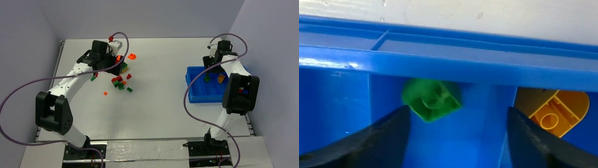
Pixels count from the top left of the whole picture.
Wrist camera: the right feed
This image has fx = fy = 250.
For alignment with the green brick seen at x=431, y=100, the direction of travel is left.
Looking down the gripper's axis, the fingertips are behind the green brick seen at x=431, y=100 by 2.1 centimetres.
